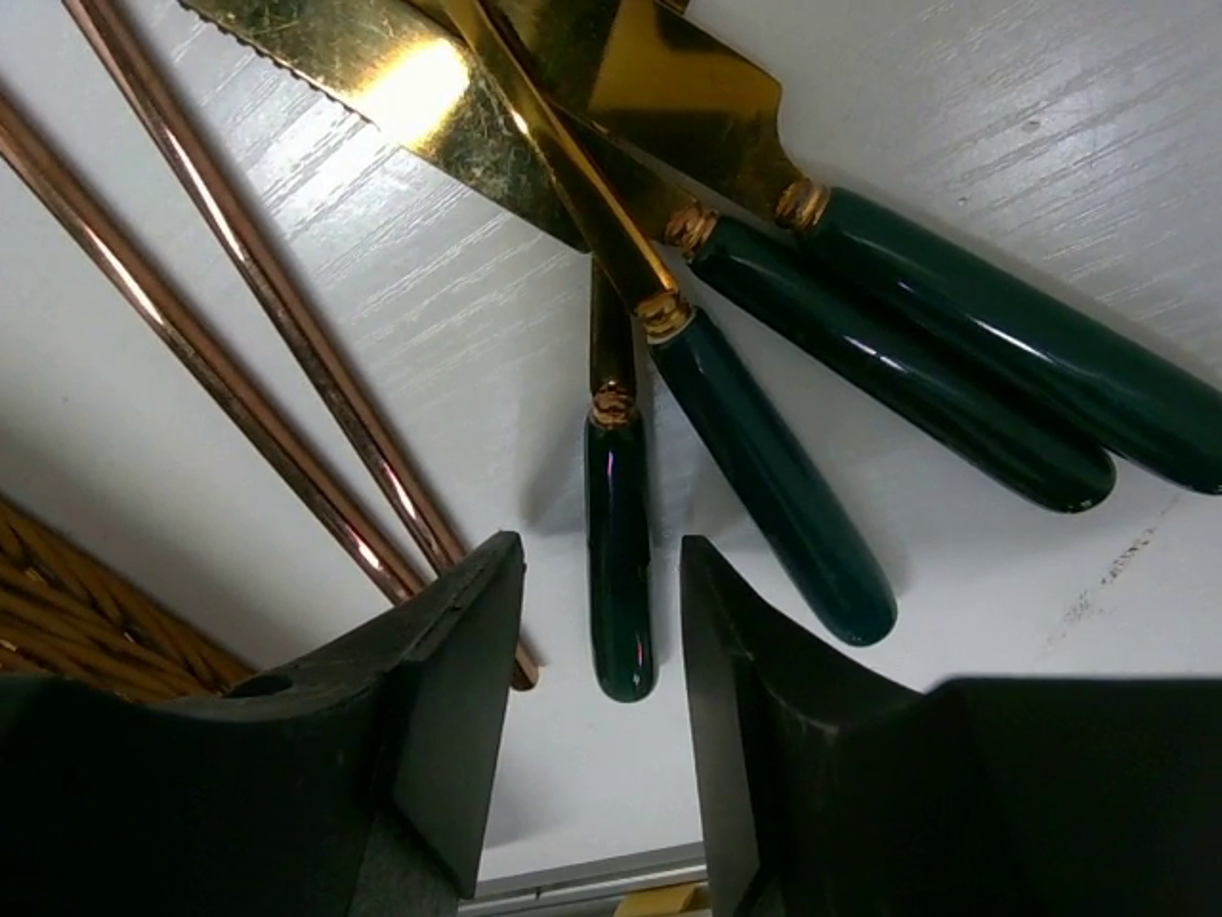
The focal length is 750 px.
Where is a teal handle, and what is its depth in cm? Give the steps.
Location: (808, 530)
Opposite edges: (743, 505), (810, 461)
Span in pixels = √((810 - 743)² + (505 - 461)²) = 80 px
Real span ≈ 1.4 cm
Depth = focal length · real span / span in pixels = 750 · 1.4 / 80 = 13.1 cm
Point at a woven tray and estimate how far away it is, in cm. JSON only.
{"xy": [79, 621], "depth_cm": 17.0}
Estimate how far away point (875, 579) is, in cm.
14.3
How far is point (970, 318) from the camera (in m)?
0.104
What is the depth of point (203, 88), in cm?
10.5
